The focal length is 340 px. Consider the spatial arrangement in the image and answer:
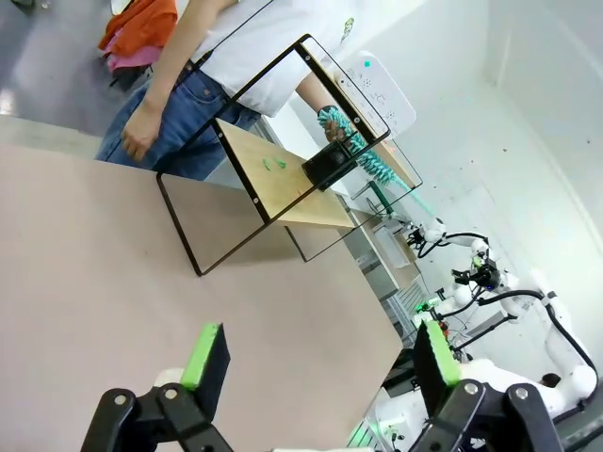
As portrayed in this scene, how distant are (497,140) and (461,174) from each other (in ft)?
1.714

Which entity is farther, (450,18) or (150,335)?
(450,18)

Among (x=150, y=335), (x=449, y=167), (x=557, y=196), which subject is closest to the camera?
(x=150, y=335)

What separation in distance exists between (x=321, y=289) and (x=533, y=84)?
274.5 cm

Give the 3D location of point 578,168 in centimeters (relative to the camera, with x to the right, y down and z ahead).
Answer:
(237.7, -67.0, 228.1)

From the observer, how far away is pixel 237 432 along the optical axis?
0.407m

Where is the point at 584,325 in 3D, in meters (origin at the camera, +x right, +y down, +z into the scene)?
(2.649, 0.781, 2.431)

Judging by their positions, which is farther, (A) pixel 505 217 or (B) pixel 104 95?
(A) pixel 505 217

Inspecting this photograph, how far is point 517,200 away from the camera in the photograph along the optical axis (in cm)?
283.1

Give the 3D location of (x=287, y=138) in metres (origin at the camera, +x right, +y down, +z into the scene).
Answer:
(-0.078, -0.396, 1.238)

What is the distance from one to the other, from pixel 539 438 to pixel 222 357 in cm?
11.4

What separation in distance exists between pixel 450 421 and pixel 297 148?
4.158 ft

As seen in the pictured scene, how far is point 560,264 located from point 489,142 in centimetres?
138.2

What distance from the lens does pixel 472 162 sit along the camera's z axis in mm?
3076

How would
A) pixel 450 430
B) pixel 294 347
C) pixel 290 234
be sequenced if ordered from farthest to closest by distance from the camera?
pixel 290 234 > pixel 294 347 > pixel 450 430

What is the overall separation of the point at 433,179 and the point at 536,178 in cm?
106.4

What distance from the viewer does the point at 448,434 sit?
7.3 cm

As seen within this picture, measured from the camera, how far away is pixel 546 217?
267.3cm

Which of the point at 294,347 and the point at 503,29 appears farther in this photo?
the point at 503,29

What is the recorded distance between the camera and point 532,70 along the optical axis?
2104 millimetres

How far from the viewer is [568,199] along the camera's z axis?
2.543m

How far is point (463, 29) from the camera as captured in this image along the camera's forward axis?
210.9 centimetres

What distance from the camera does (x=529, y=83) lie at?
7.446 ft
